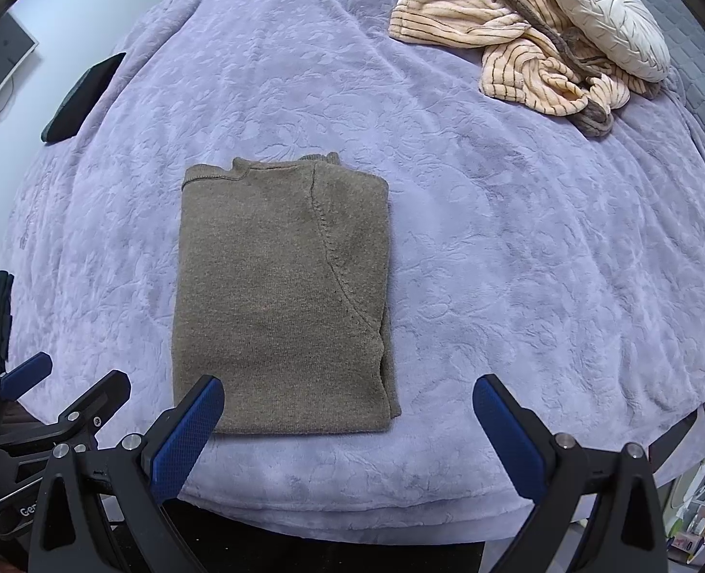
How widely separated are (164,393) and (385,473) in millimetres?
235

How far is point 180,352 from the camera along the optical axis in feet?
0.726

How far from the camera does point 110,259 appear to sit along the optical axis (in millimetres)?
305

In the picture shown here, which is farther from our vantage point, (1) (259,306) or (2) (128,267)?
(2) (128,267)

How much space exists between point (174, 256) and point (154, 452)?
0.291 metres

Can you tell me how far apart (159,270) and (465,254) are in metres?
0.328

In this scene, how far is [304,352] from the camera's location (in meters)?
0.222

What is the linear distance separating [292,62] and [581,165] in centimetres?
43.0

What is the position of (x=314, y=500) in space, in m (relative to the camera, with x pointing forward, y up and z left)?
(0.211, -0.189, 0.033)

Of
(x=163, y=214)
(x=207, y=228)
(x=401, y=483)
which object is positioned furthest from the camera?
(x=163, y=214)

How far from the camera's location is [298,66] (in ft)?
1.134

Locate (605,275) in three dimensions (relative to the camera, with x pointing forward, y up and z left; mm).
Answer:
(245, 14, -285)

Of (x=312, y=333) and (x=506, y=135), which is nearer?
(x=312, y=333)

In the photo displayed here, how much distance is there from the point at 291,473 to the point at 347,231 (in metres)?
0.214

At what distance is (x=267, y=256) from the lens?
9.63 inches

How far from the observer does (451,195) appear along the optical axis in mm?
279

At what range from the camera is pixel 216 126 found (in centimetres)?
33.0

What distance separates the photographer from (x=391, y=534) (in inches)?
7.93

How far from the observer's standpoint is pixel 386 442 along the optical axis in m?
0.226

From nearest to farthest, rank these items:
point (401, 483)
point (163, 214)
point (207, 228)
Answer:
point (401, 483) < point (207, 228) < point (163, 214)

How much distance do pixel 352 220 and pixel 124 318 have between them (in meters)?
0.295

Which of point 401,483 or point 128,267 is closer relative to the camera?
point 401,483

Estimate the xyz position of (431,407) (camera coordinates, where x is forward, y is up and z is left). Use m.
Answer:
(0.232, -0.103, -0.067)
